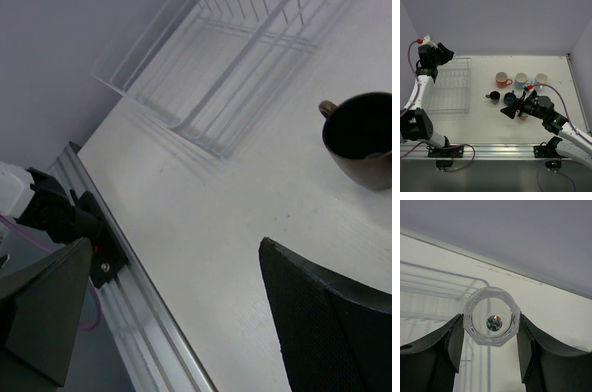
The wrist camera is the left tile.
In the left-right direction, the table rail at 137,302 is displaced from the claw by 0.052 m left.
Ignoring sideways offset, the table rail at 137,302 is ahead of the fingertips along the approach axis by 0.094 m.
